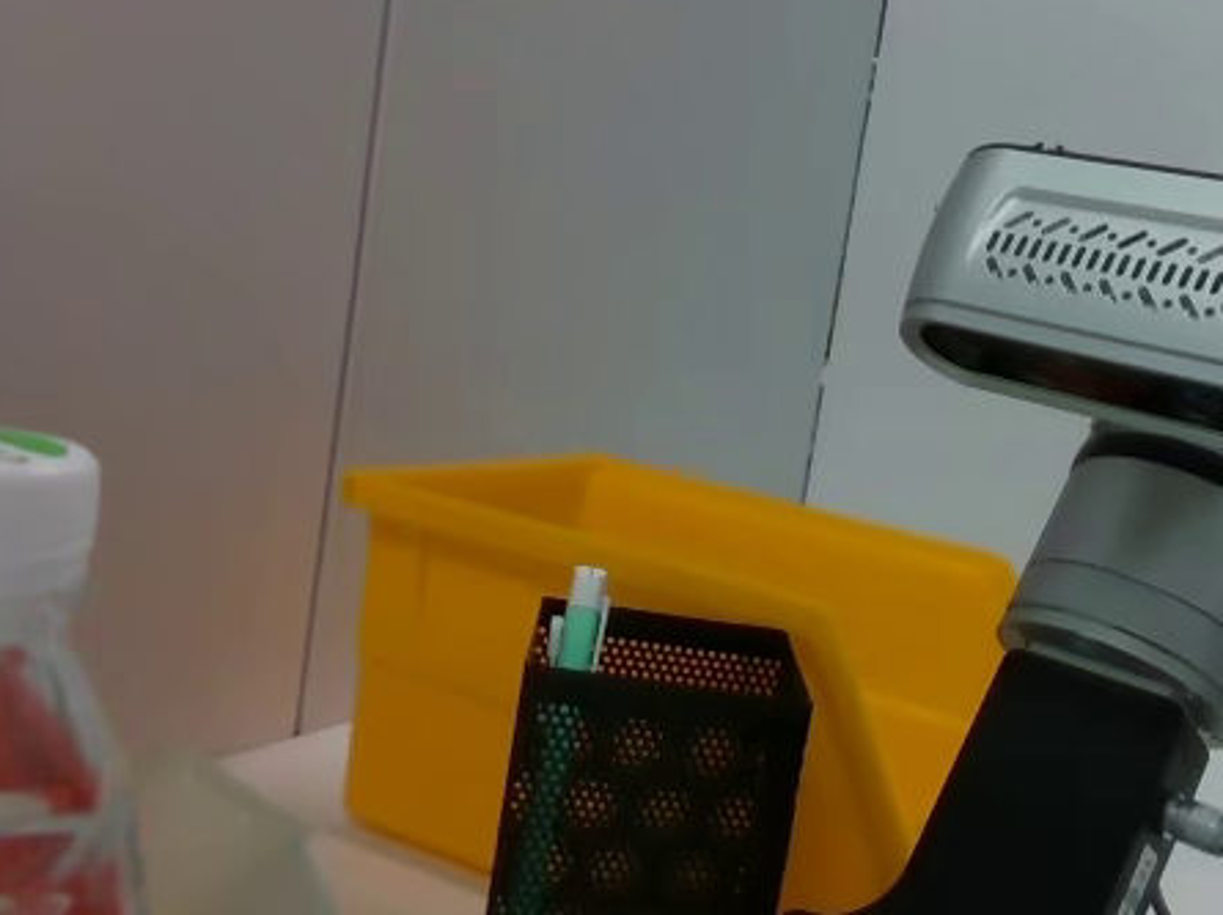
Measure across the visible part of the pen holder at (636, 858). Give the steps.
Real span ≈ 7.0 cm
Edge pixels: (498, 840), (781, 883)
Span in the image = sqrt((781 - 498)^2 + (883 - 840)^2) = 286 px
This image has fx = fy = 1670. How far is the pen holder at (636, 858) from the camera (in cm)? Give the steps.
Depth = focal length * real span / span in the image = 1670 * 7.0 / 286 = 40.9 cm
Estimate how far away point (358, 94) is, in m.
0.604
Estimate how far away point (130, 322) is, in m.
0.535
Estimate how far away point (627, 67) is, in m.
0.753
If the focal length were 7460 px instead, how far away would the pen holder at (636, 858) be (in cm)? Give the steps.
Depth = focal length * real span / span in the image = 7460 * 7.0 / 286 = 182.6 cm
